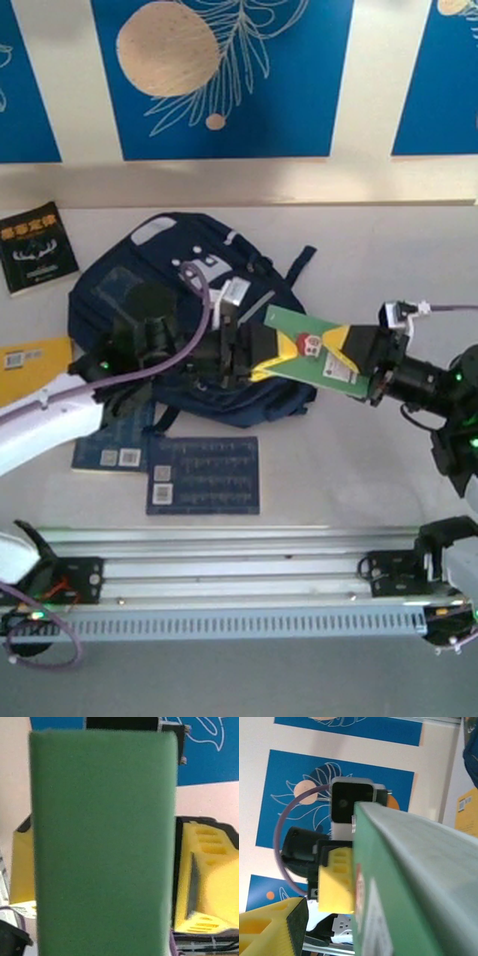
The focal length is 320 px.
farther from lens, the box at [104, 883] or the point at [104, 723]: the point at [104, 723]
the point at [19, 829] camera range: 14cm
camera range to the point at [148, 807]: 5cm
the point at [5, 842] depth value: 68cm
